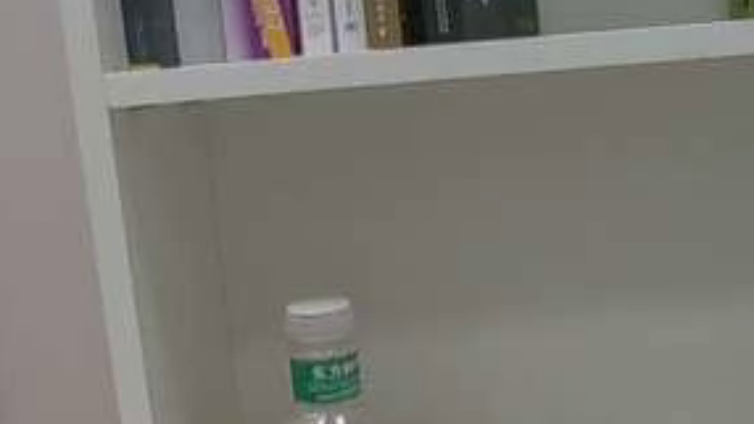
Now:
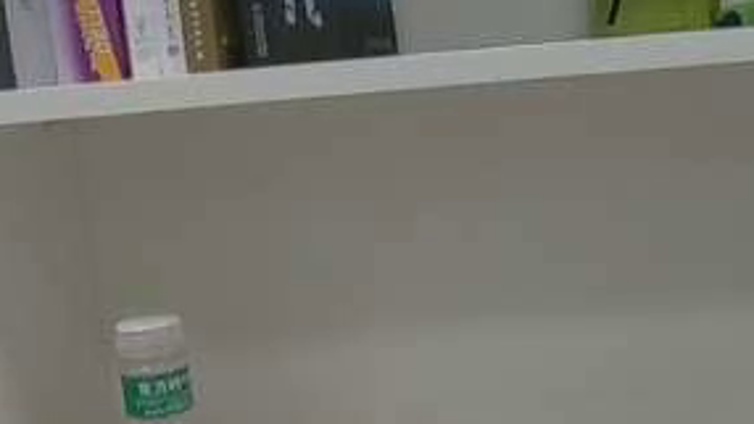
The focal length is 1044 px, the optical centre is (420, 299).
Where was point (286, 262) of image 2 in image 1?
[417, 247]
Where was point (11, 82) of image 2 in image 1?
[177, 60]
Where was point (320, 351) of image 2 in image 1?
[449, 338]
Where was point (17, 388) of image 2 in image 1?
[175, 373]
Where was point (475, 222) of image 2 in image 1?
[610, 207]
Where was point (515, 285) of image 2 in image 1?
[648, 271]
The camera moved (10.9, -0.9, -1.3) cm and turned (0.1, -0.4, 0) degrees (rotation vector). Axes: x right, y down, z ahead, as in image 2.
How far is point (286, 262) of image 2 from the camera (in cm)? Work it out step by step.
In image 1: (417, 247)
Lens distortion: small
Corrected for the turn = (417, 247) rotated by (-0.1, 0.4, 0) degrees = (424, 249)
Shift in x = 424 - 286 = 138 px
Pixels from centre = 424 - 420 = 4 px
Depth = (focal length * move right - pixels from centre * move ahead) / shift = (1044 * 10.9 - 4 * (-1.3)) / 138 = (11379.6 - (-5.2)) / 138 = 11384.8 / 138 = 82.5 cm
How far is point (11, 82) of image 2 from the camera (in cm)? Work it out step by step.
In image 1: (177, 60)
Lens distortion: small
Corrected for the turn = (177, 60) rotated by (-0.1, 0.4, 0) degrees = (185, 62)
Shift in x = 185 - 11 = 174 px
Pixels from centre = 185 - 420 = -235 px
Depth = (focal length * move right - pixels from centre * move ahead) / shift = (1044 * 10.9 - (-235) * (-1.3)) / 174 = (11379.6 - 305.5) / 174 = 11074.1 / 174 = 63.6 cm
